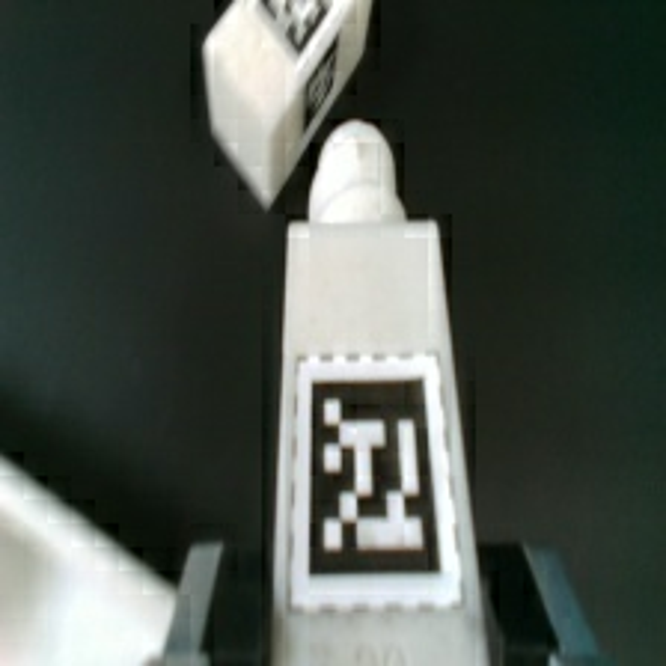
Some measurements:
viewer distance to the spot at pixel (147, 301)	17 cm.
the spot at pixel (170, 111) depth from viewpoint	19 cm.
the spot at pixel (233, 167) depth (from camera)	19 cm.
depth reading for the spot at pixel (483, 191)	21 cm.
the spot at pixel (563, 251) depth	21 cm.
